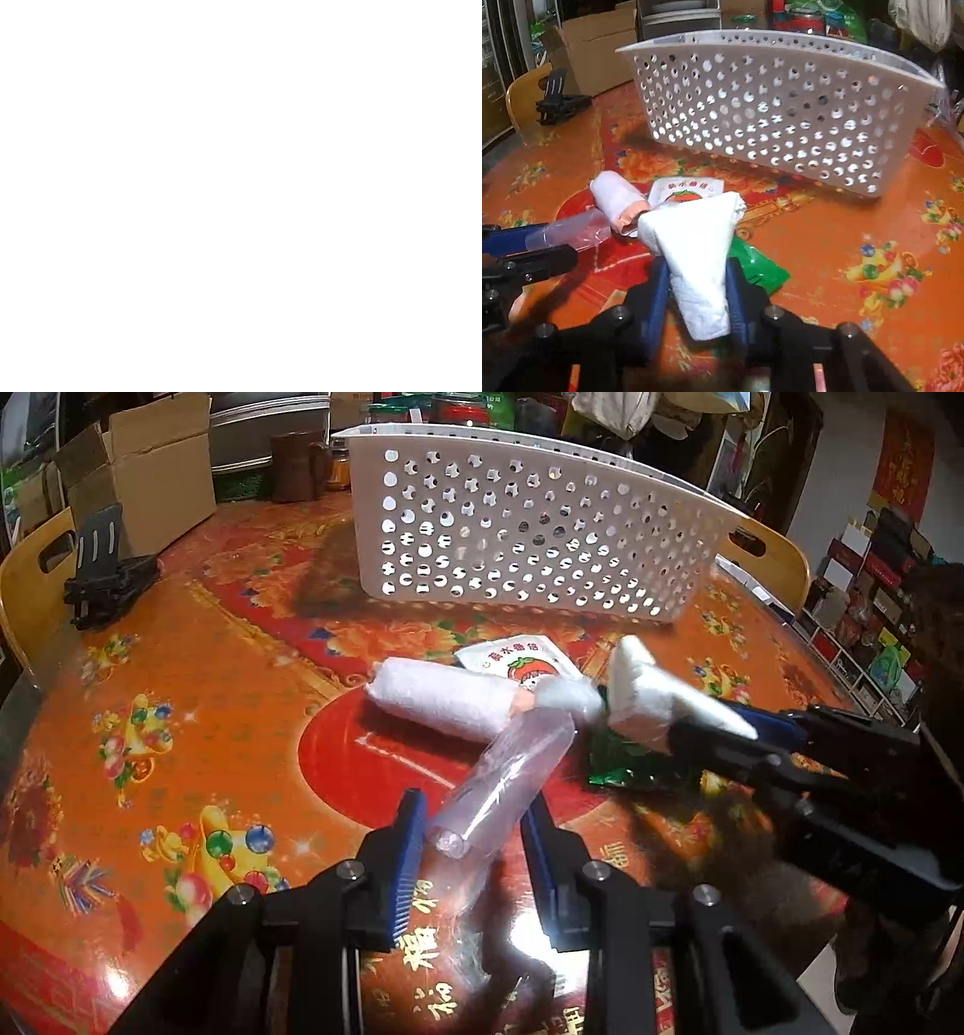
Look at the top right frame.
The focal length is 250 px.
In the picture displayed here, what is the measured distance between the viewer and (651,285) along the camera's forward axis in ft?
0.303

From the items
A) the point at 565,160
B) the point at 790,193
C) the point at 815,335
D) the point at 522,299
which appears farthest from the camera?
the point at 565,160

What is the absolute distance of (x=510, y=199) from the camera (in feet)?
0.756

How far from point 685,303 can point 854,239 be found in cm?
14.6

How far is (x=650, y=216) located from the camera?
0.127m

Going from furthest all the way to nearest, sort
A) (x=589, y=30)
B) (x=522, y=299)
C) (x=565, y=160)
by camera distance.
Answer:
(x=589, y=30) > (x=565, y=160) > (x=522, y=299)

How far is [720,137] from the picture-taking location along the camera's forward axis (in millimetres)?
234

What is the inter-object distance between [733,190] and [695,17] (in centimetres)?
58.2

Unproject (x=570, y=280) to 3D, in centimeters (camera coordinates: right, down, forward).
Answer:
(-11.4, 6.5, 15.7)

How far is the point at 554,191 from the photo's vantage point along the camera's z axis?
23.9 centimetres

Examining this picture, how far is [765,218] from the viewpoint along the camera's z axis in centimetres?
20.3

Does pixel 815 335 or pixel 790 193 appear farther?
pixel 790 193

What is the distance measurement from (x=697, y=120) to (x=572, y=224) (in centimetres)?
14.7

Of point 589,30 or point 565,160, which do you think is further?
point 589,30

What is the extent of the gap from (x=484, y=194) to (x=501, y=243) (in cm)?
22.9

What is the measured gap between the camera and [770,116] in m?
0.192

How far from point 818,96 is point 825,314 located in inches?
5.82

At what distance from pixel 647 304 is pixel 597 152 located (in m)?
0.274

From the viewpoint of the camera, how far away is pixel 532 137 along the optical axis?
0.365m

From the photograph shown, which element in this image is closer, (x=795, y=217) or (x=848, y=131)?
(x=848, y=131)

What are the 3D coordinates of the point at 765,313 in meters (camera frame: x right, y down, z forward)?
(0.015, 0.040, 0.078)

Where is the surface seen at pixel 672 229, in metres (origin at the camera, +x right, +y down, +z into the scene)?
(-0.025, 0.017, 0.121)

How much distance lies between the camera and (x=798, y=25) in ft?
1.693
